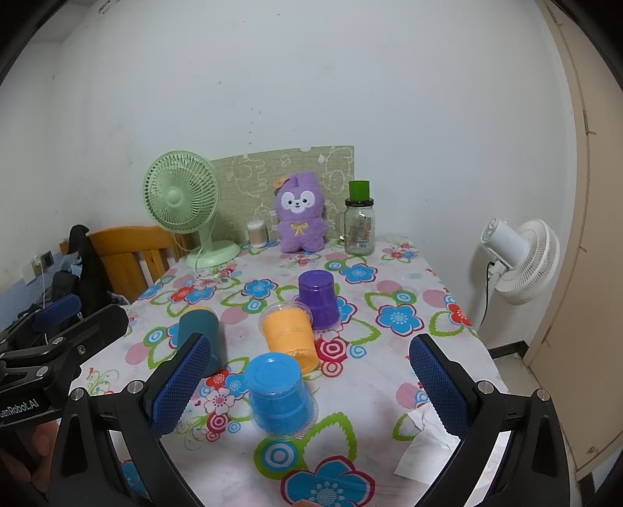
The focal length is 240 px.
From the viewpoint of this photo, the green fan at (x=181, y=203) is 50.7 centimeters away.
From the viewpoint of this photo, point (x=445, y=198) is 65.6 centimeters away.
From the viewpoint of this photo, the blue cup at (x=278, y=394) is 18.2 centimeters away.
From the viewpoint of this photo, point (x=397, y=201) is 68.0 centimeters away.
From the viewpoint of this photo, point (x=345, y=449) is 18.9 centimeters away.
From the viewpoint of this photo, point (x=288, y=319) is 29.6 centimeters away.
